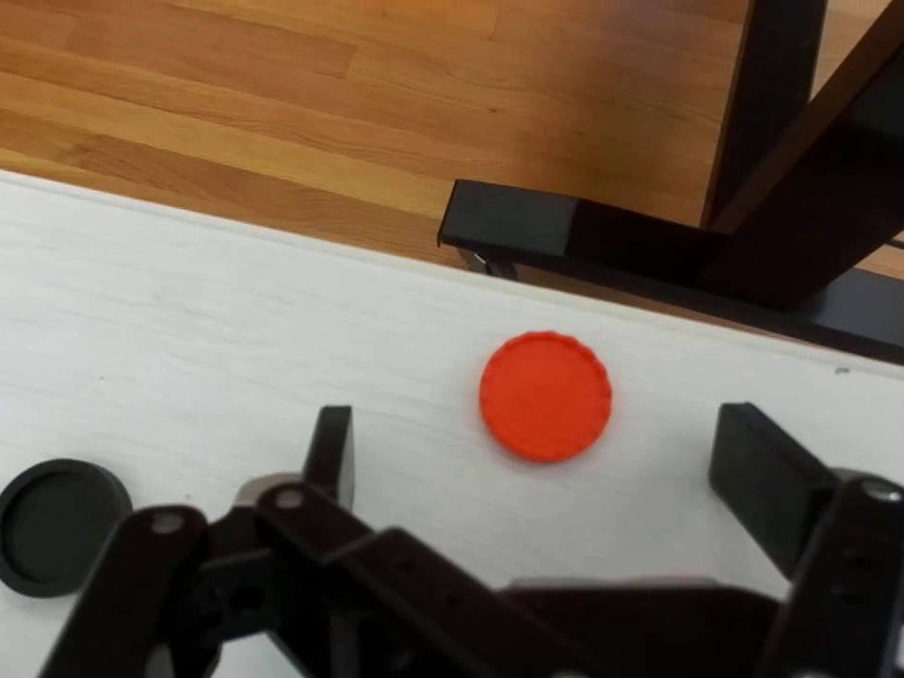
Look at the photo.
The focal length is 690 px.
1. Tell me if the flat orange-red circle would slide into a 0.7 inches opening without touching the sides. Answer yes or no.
no
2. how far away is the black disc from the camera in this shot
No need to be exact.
Around 6 inches.
